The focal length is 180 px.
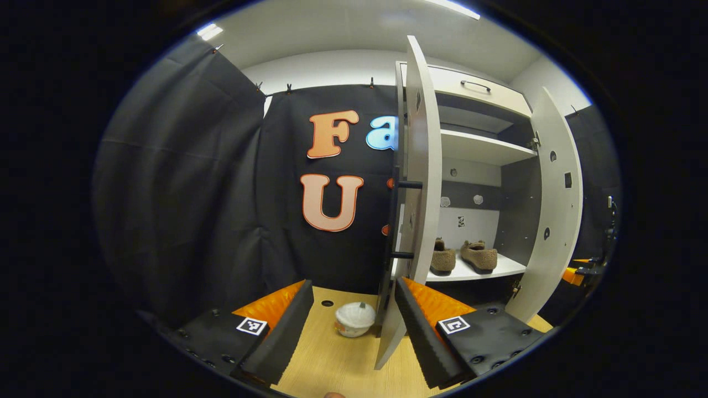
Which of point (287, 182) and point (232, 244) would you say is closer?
point (232, 244)

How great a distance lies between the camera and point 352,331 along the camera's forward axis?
0.433m

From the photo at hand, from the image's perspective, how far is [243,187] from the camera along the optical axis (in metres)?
0.738

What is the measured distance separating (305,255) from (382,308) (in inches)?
24.15

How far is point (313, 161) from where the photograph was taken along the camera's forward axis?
0.907 m

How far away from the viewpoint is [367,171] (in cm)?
87.0

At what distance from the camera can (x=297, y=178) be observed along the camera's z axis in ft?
3.018

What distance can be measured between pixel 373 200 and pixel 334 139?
0.427 m

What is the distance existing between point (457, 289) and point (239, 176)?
3.849ft

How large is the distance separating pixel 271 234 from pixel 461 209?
3.108 feet

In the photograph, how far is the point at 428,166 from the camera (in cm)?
16.9

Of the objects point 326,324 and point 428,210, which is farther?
point 326,324

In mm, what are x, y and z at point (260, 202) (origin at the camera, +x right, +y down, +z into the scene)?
(-482, 1, 830)

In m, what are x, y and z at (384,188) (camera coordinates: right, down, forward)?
(0.151, -0.073, 0.862)

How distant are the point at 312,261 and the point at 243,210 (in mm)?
491

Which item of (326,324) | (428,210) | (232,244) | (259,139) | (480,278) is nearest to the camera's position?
(428,210)

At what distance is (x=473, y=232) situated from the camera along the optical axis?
662 mm

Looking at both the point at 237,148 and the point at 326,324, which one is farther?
the point at 237,148

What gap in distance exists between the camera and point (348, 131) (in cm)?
89.0

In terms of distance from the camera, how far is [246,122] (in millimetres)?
743

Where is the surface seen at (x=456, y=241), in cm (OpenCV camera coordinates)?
(45.9, 20.1, 68.0)

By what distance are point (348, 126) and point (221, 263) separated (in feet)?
3.353

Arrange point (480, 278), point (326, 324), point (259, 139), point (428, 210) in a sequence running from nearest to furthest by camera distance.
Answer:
point (428, 210) < point (480, 278) < point (326, 324) < point (259, 139)
